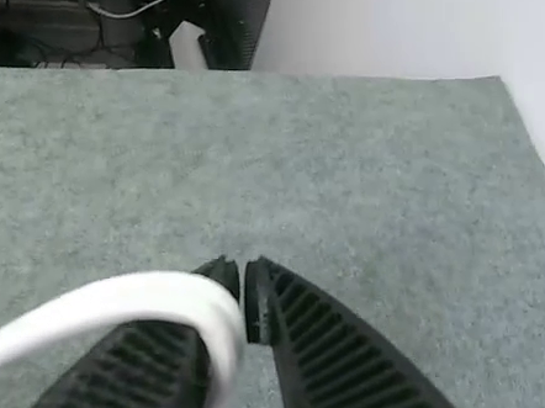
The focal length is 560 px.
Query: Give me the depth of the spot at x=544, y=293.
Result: about 39.0 cm
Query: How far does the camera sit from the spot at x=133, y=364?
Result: about 9.9 cm
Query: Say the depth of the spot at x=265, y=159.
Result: about 39.7 cm
